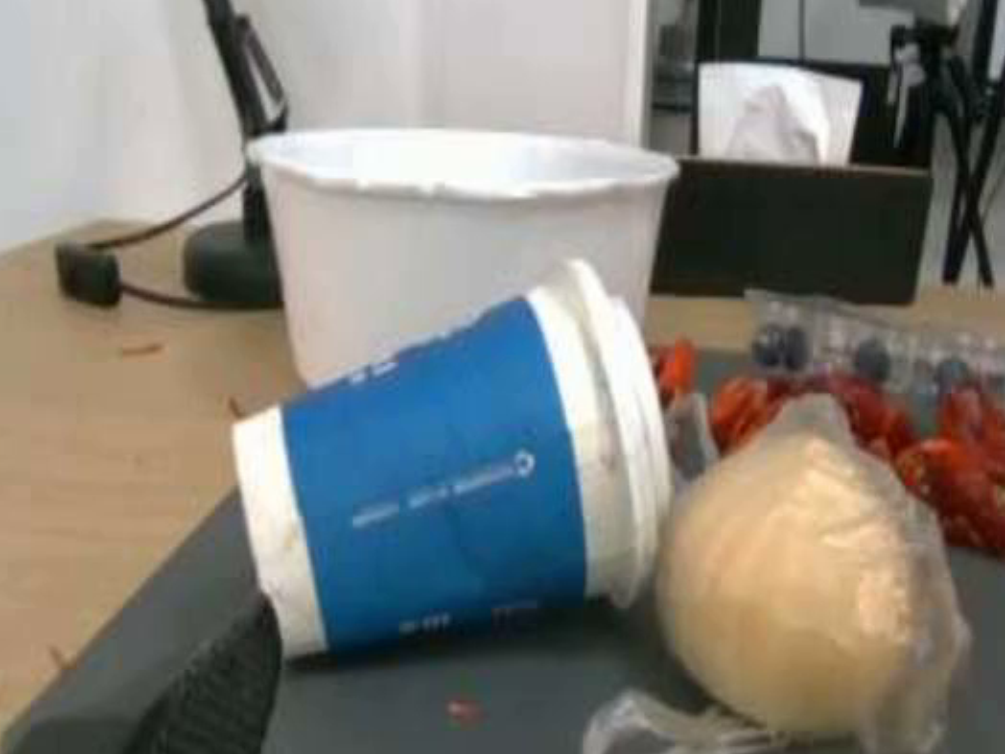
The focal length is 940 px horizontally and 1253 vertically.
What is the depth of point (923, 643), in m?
0.252
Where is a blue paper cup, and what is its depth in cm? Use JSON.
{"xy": [478, 478], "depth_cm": 27.6}
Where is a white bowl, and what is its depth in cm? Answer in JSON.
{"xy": [407, 229], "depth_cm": 41.1}
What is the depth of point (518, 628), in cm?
31.3
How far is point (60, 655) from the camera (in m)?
0.293
